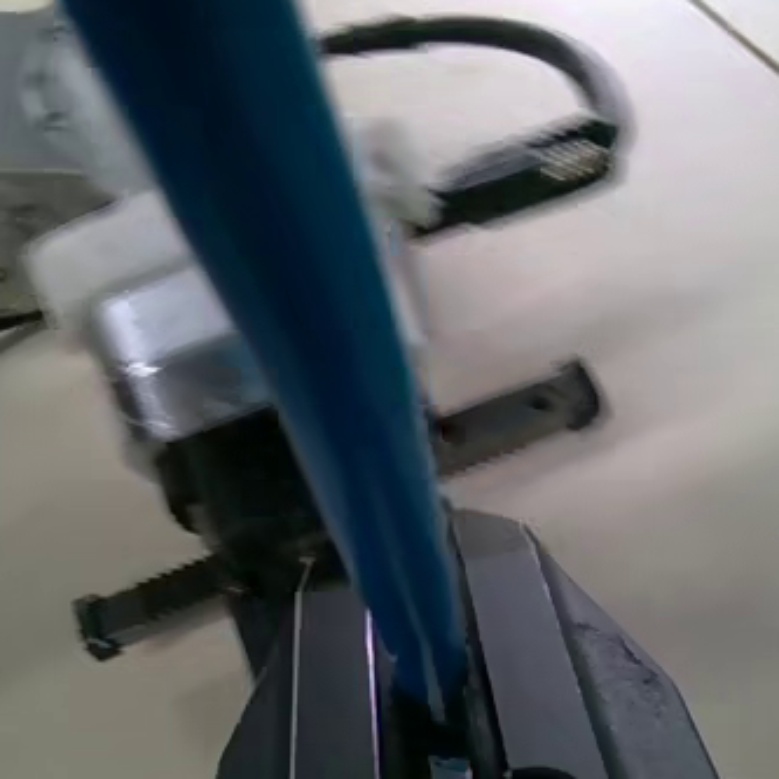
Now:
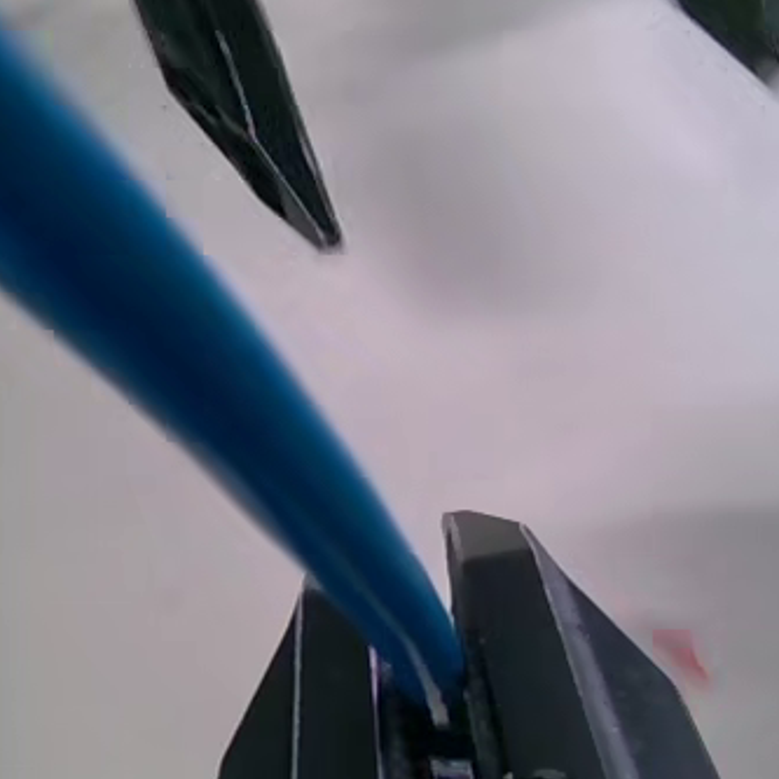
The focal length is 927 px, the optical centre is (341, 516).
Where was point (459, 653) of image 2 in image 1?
on the gripper
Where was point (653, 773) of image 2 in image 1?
on the gripper
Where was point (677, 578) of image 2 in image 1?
hidden
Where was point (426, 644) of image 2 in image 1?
on the gripper
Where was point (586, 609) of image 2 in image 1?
on the gripper
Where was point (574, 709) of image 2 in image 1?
on the gripper
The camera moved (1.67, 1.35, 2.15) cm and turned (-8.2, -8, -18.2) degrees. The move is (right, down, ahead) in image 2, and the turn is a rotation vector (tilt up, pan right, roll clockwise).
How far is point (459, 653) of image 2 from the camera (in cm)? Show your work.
Match in image 1: it moves with the camera, so can't triangulate
Depth ≈ 7.0 cm
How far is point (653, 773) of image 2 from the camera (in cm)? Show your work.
Match in image 1: it moves with the camera, so can't triangulate
Depth ≈ 6.2 cm
